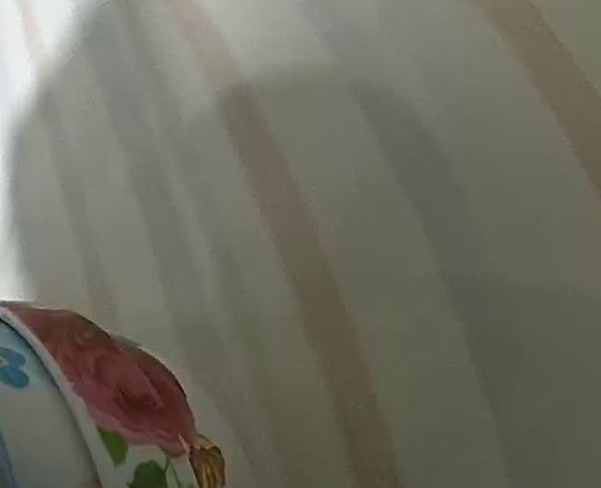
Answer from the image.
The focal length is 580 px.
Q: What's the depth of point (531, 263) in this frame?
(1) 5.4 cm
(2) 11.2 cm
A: 2
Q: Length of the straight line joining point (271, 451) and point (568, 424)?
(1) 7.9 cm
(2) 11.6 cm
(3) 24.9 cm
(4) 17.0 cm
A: 1
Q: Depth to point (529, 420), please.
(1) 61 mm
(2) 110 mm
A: 2
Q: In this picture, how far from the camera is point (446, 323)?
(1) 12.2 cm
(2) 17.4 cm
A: 1
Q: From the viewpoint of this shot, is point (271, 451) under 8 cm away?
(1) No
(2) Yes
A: 1
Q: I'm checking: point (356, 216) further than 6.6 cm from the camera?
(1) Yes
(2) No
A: 1
